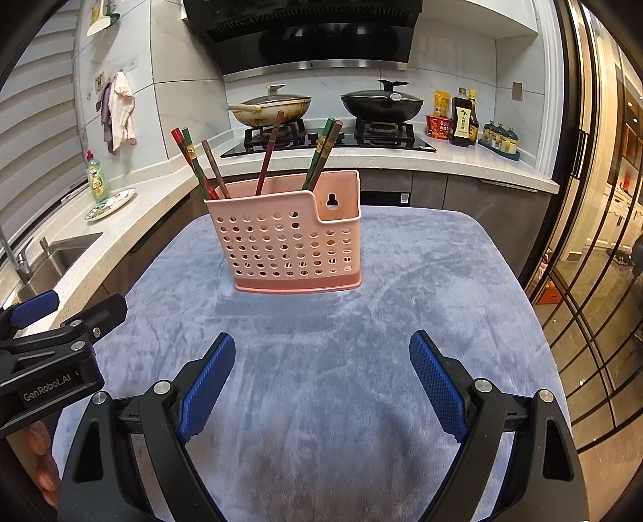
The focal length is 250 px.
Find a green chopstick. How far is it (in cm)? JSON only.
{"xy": [331, 120], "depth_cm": 21.0}
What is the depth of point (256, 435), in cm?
19.3
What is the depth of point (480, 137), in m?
0.99
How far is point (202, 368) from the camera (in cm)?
8.8
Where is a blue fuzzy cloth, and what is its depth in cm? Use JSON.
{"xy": [322, 427], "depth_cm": 19.9}
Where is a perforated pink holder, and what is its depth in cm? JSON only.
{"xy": [286, 240], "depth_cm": 28.9}
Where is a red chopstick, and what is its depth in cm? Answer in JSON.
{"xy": [271, 142], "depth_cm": 25.8}
